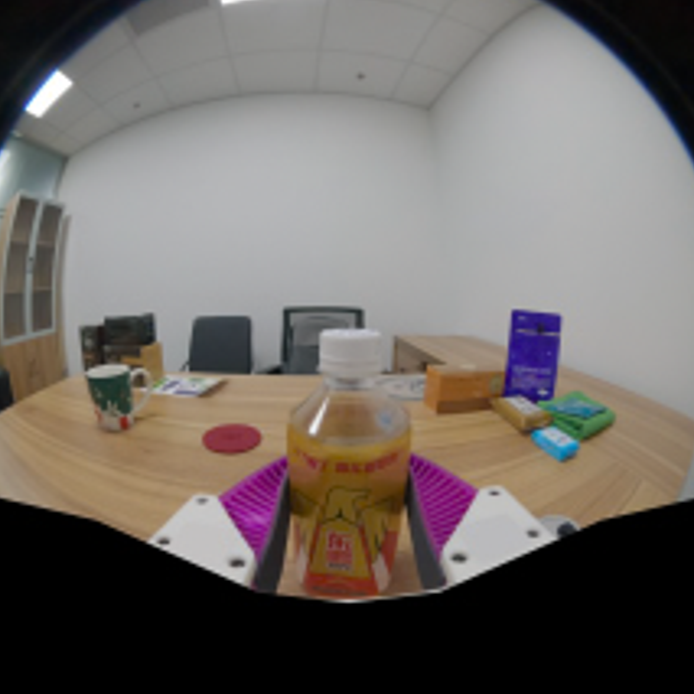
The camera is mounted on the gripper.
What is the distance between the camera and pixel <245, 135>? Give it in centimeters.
Close to 155.0 centimeters.

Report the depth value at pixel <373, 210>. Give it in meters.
Looks like 1.797 meters.

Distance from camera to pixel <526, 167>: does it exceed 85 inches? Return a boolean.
false

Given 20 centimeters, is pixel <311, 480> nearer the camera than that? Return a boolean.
true

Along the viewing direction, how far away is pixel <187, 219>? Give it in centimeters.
It's about 158.6 centimeters away.

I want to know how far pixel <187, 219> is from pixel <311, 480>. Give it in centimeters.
approx 205.4 centimeters

